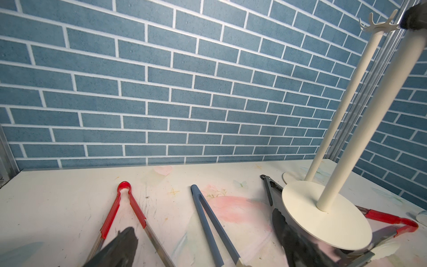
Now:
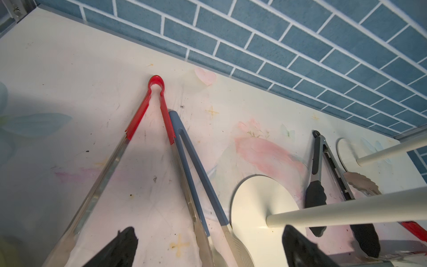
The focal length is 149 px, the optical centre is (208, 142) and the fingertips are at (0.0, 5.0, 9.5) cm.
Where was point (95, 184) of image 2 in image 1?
out of view
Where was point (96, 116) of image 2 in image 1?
[68, 232]
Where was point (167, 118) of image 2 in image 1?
[137, 208]
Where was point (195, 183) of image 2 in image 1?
[169, 254]
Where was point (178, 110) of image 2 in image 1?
[144, 201]
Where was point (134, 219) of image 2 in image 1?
out of view
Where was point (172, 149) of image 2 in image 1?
[144, 231]
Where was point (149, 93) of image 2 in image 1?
[118, 195]
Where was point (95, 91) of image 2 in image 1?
[68, 213]
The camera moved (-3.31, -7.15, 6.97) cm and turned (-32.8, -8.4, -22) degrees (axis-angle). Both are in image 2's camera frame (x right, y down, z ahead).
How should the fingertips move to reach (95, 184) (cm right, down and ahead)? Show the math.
In image 1: out of view, so can't triangulate
Depth by eye ≈ 18.3 cm
Right of the camera ≈ -13.9 cm
Down from the camera ≈ 4.7 cm
From the fingertips = (right, down, depth) − fingertips = (-13.9, 4.7, 18.3) − (0.0, 5.0, 9.5) = (-13.9, -0.3, 8.8) cm
Would the fingertips close on that exact spot? no
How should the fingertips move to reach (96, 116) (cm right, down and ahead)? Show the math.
In image 1: (68, 232)
Lens distortion: small, but non-square pixels can throw off triangulation
Depth by eye ≈ 22.1 cm
Right of the camera ≈ -16.6 cm
Down from the camera ≈ -3.7 cm
From the fingertips = (right, down, depth) − fingertips = (-16.6, -3.7, 22.1) − (0.0, 5.0, 9.5) = (-16.6, -8.7, 12.6) cm
Would the fingertips close on that exact spot? no
